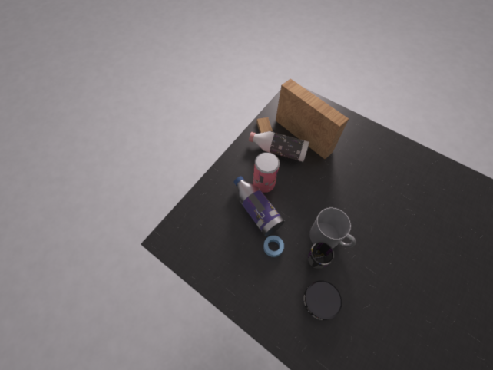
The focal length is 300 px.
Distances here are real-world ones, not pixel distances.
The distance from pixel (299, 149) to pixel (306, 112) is 4.4 inches.
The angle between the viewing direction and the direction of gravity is 27 deg.
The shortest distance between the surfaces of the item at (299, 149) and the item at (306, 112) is 0.6 inches.
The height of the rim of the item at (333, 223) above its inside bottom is 3.8 inches.
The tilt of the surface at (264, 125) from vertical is 90 deg.
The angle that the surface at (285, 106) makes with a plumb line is 0 deg.
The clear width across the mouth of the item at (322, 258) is 2.0 inches.
